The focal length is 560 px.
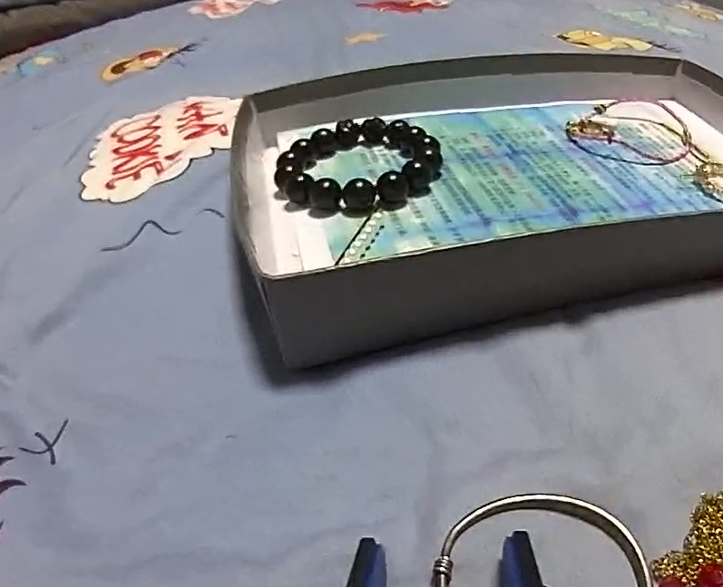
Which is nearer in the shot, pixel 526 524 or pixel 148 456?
pixel 526 524

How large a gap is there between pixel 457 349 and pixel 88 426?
120mm

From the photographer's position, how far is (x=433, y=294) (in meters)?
0.167

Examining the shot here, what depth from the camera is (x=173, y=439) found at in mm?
153

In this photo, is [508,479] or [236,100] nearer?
[508,479]

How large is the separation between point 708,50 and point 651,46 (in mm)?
103

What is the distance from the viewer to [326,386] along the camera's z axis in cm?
16.6

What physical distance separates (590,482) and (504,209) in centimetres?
13.9

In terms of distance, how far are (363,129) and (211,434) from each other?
0.651ft

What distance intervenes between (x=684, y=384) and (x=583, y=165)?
15.4 cm

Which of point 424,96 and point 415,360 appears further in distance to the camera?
point 424,96

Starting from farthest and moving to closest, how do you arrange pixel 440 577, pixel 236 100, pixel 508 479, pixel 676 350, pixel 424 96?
pixel 236 100 → pixel 424 96 → pixel 676 350 → pixel 508 479 → pixel 440 577

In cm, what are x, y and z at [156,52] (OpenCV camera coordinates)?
(-24.8, -29.7, 59.4)

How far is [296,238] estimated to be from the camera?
23.0 cm

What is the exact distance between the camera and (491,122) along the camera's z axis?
0.313 m

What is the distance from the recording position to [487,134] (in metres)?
0.300

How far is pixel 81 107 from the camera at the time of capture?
45.5cm

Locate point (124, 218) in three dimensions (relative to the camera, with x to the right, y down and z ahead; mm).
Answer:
(-118, -42, 261)

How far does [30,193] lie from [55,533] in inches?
10.28

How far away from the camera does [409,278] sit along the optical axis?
0.161 m

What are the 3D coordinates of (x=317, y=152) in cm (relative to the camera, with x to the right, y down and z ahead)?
(-2.4, -7.6, 29.2)

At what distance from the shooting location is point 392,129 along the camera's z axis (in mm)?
292

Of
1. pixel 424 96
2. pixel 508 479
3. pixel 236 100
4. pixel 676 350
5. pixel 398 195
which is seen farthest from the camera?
pixel 236 100
